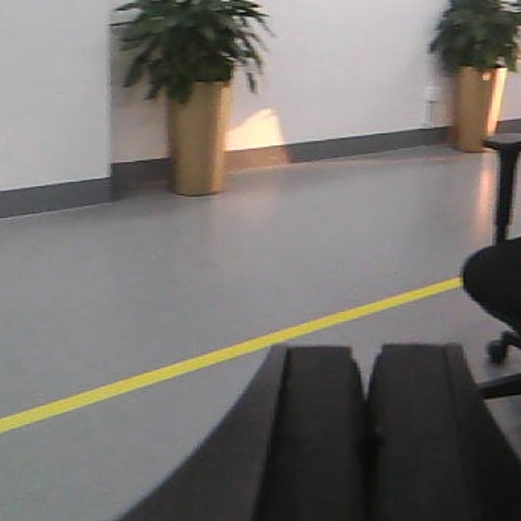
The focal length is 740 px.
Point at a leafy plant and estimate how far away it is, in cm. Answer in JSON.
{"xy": [190, 35], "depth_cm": 325.8}
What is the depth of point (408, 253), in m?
2.662
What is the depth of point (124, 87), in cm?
334.2
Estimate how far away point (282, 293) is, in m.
2.310
